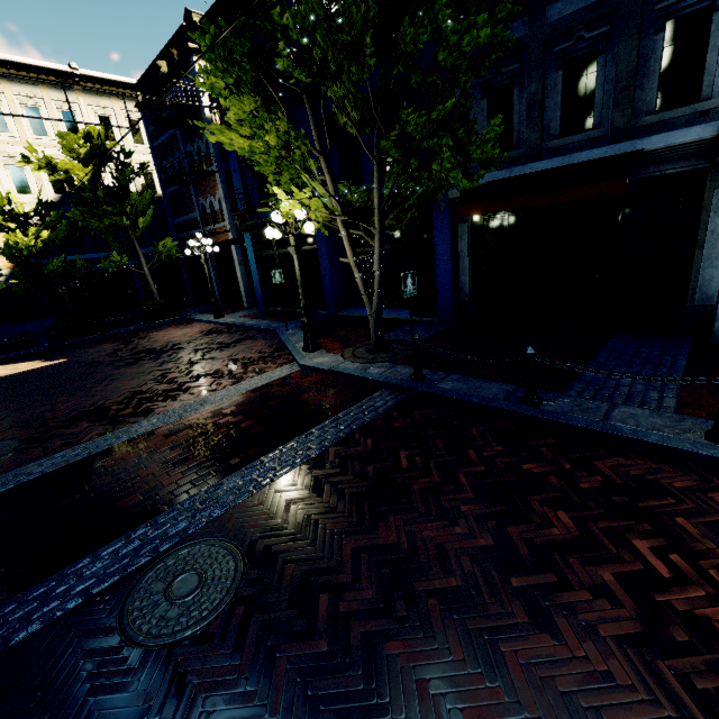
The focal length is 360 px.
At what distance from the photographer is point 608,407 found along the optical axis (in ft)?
16.2

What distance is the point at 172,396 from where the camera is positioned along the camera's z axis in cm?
782

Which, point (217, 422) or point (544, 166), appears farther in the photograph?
point (544, 166)

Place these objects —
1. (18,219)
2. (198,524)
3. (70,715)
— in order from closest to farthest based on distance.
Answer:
(70,715)
(198,524)
(18,219)

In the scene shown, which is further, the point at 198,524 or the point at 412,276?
the point at 412,276

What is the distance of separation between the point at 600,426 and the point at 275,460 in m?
4.22

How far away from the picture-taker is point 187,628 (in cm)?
280

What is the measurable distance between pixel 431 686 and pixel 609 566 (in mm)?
1711

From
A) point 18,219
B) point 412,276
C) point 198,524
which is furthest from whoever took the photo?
point 18,219

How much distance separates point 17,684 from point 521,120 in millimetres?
11343

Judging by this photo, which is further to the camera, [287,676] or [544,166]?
[544,166]

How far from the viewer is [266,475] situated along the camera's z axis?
4590mm

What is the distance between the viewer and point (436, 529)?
3443mm

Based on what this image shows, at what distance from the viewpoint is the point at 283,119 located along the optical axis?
670 cm

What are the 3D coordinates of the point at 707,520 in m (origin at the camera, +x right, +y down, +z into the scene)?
(3.08, 1.43, 3.18)

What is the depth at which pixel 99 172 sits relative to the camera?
14398mm

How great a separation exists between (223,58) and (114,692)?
8387 mm

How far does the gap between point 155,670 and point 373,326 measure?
22.3 ft

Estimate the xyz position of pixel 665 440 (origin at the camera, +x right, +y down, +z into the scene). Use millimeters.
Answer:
(3459, 920, 4062)

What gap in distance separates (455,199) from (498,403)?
6132 mm

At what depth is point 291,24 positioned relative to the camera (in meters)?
5.52

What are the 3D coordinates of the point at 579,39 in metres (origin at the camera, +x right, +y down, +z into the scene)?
(4.30, -6.25, 7.04)

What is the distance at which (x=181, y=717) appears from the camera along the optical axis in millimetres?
2264
